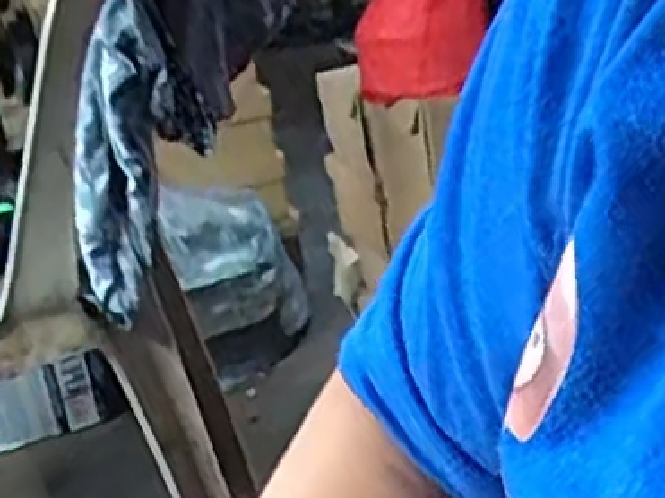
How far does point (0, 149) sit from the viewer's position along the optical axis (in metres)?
1.843

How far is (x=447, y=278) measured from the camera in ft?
0.992

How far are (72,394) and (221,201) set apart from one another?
0.380m

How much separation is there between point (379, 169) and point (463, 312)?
37.00 inches

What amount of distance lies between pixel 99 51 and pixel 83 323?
0.811 ft

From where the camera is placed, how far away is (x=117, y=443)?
156.5 cm

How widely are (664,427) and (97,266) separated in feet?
2.989

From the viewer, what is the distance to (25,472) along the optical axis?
60.71 inches

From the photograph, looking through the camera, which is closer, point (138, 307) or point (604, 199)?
point (604, 199)

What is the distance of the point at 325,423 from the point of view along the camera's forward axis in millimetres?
374

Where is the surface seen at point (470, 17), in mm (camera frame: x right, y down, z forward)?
(136, -228, 1101)

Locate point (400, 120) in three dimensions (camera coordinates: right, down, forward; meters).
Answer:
(0.069, -0.129, 1.129)

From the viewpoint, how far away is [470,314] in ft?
0.957

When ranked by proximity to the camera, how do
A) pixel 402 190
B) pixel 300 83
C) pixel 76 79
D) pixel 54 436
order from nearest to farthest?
pixel 76 79 → pixel 402 190 → pixel 54 436 → pixel 300 83

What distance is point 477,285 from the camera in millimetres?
283

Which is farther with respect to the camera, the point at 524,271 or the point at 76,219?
the point at 76,219

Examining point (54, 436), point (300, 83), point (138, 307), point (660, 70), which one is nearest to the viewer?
point (660, 70)

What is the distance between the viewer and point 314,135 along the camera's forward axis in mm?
2273

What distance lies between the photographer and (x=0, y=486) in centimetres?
150.8

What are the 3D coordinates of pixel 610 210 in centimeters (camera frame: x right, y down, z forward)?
(4.9, -0.7, 19.4)

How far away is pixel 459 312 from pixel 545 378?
0.093 metres

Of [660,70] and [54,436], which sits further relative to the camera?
[54,436]

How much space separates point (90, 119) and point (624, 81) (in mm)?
860
